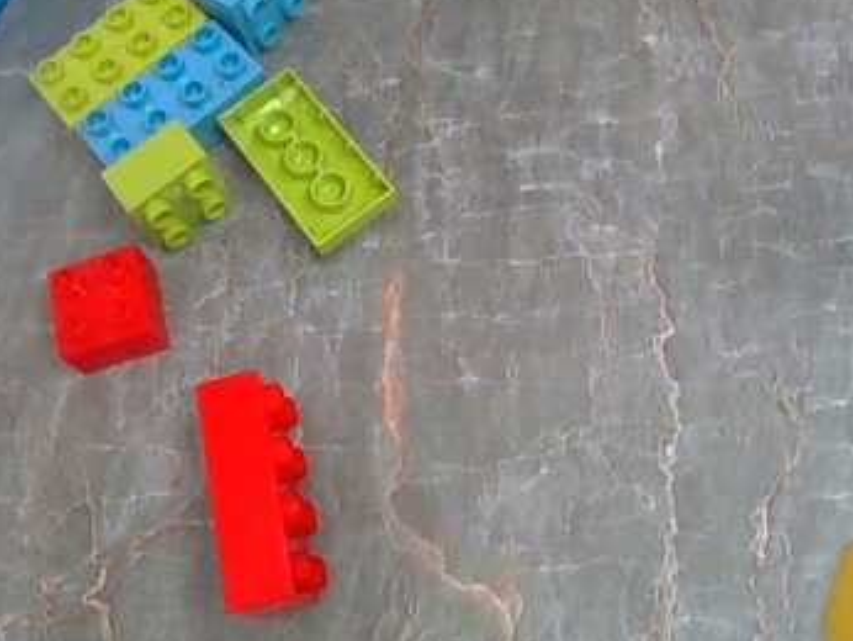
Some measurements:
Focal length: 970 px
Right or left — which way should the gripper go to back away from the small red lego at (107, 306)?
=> Right
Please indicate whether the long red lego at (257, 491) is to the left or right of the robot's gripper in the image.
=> Left
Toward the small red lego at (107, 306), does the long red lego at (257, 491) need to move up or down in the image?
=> Up
